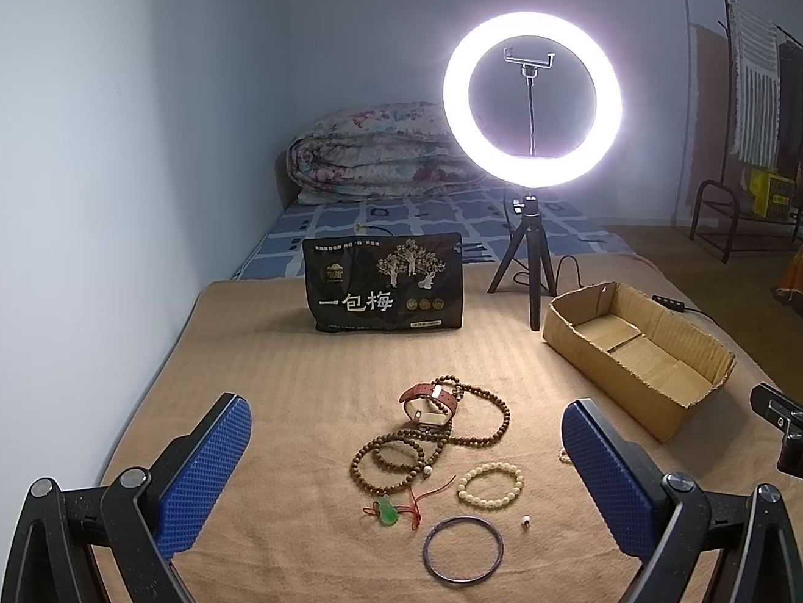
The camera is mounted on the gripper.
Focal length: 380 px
**If one arm comes in from the left edge of the photo and another from the right, which arm is farther from the cardboard box at x=657, y=365, right or left?
A) left
B) right**
A

**Facing the same way as the lens, would the cardboard box at x=657, y=365 be off to your right or left?
A) right
B) left**
A

